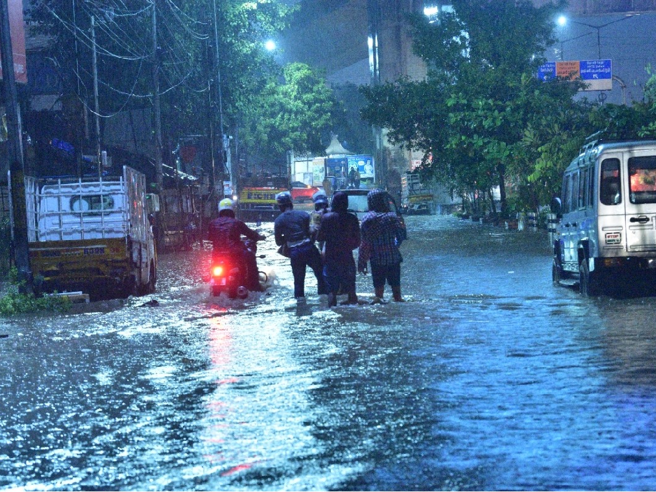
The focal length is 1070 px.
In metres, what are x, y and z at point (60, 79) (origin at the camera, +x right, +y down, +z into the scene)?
(-10.71, -6.69, 42.76)

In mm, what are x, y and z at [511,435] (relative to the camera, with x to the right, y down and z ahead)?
(1149, 1187, 6660)

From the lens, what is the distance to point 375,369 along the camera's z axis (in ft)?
31.5

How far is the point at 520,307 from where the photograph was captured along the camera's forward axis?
14.8 metres

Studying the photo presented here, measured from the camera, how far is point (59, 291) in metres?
20.0

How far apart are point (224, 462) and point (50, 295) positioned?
1323cm

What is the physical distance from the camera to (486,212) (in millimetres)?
52668

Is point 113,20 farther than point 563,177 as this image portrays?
Yes

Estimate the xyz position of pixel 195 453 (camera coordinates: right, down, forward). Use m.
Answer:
(-0.80, 1.26, 6.47)

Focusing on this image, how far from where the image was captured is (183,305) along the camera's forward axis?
17.5 meters

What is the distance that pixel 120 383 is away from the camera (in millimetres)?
9434

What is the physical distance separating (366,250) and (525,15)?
3427 cm

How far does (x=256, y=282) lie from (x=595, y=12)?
4510 cm

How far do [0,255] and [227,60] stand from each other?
3085cm

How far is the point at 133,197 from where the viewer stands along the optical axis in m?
21.5

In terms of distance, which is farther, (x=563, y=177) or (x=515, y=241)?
(x=515, y=241)

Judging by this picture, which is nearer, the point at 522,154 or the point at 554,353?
the point at 554,353

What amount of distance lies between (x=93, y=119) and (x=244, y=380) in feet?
119

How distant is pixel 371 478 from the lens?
5.70 metres

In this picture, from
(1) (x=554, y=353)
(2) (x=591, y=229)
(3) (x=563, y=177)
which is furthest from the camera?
(3) (x=563, y=177)

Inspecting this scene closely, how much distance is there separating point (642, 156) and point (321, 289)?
17.3 ft

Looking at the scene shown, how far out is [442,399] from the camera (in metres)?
7.96

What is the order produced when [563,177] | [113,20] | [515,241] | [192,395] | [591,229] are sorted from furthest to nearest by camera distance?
[113,20], [515,241], [563,177], [591,229], [192,395]
